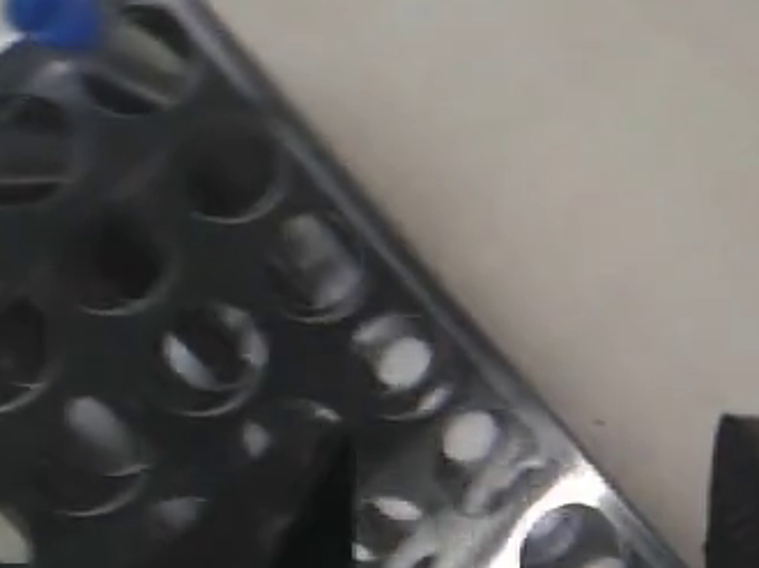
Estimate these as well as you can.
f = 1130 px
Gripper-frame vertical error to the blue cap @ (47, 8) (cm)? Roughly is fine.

Go 4 centimeters up.

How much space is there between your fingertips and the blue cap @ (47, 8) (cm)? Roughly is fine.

About 11 centimeters straight-line.

